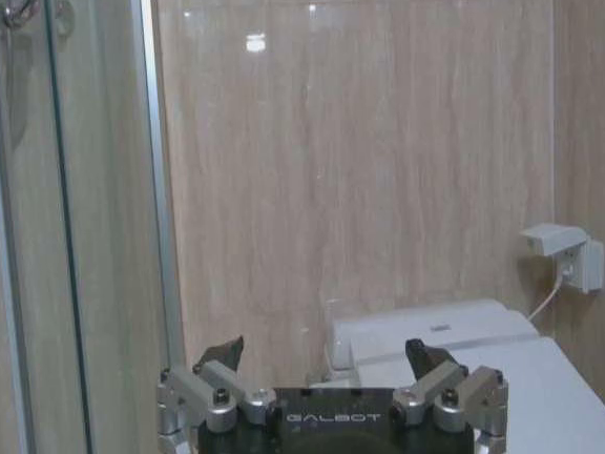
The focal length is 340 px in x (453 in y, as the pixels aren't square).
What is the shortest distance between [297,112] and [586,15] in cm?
74.2

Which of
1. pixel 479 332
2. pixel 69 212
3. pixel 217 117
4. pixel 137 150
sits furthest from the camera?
pixel 217 117

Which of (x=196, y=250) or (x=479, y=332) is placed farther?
(x=196, y=250)

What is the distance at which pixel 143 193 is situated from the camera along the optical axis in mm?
819

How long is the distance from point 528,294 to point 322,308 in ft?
1.965

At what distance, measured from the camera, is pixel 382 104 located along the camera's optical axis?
90.5 centimetres

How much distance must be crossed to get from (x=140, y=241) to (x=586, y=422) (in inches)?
34.84

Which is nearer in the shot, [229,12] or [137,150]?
[137,150]

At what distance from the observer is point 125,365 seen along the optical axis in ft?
2.292

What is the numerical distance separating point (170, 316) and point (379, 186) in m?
0.591

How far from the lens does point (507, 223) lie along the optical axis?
0.942m

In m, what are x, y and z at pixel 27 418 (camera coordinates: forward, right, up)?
(0.470, -0.375, -0.197)

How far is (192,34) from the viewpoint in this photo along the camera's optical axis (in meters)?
0.882

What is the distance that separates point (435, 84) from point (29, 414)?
38.67 inches

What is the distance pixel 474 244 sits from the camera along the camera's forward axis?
0.937 meters

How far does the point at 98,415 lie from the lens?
56.9 centimetres

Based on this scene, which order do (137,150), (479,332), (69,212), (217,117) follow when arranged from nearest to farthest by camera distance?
(69,212), (479,332), (137,150), (217,117)

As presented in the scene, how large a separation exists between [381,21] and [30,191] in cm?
93.0

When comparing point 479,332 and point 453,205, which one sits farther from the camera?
point 453,205

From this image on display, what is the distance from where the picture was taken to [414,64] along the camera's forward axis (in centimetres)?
91.0

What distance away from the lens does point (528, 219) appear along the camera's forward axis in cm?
94.6

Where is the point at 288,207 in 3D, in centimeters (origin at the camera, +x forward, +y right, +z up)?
(89.4, -3.6, 3.7)

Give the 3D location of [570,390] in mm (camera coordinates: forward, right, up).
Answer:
(535, 441, -201)
